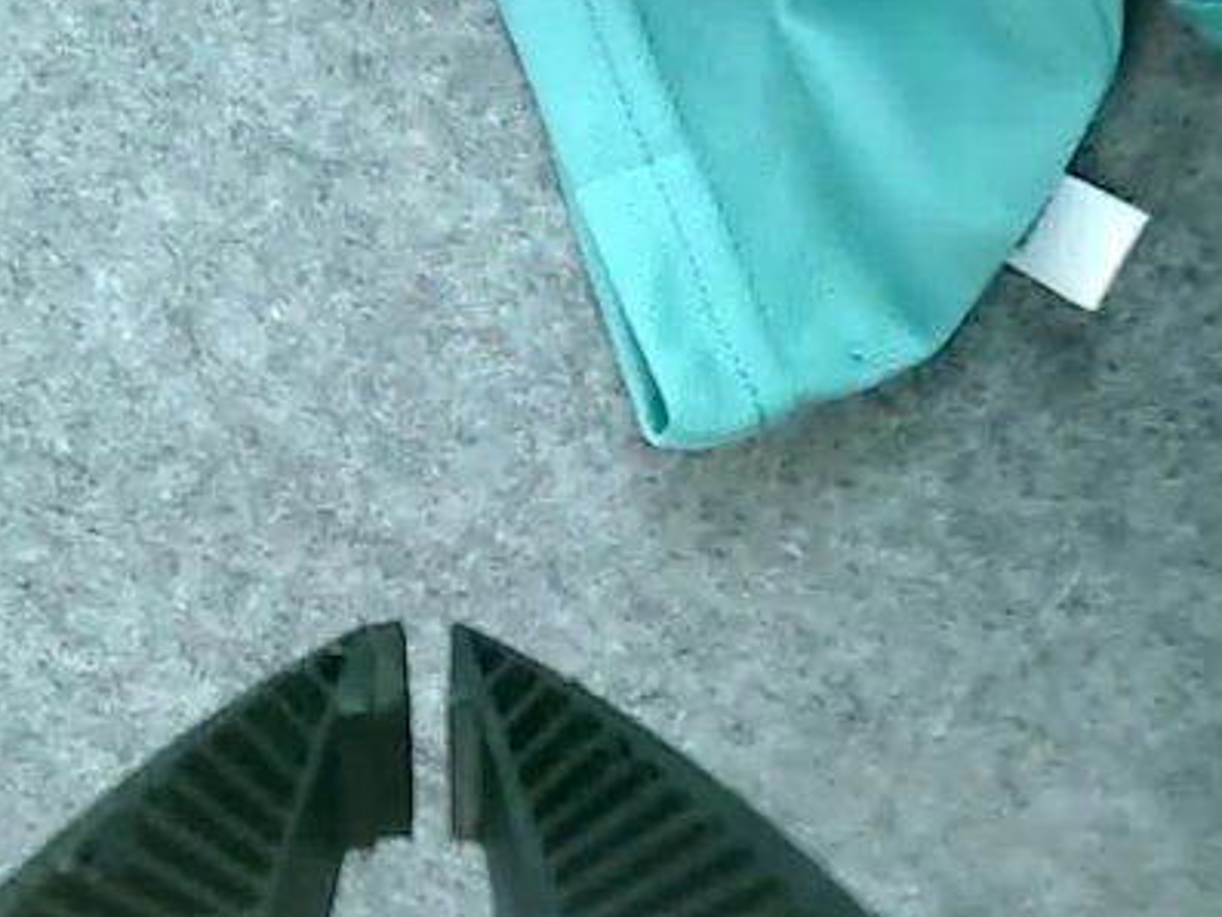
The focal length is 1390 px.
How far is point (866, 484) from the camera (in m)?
0.201
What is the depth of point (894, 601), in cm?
20.3
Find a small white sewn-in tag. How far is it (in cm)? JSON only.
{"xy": [1075, 253], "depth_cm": 17.8}
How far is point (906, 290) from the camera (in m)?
0.185
